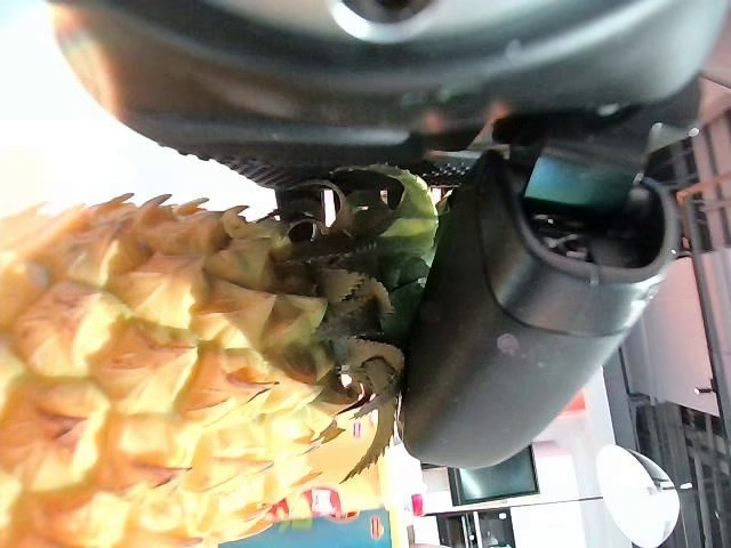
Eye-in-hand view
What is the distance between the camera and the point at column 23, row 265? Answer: 76 millimeters
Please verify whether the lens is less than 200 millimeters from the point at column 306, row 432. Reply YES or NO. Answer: YES
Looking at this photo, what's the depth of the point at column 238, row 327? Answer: 75 millimeters
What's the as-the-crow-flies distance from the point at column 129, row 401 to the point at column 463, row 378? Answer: 67 millimeters
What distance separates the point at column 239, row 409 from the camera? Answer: 76 millimeters
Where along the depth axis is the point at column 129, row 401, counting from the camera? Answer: 70 millimeters
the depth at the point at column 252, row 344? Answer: 75 millimeters
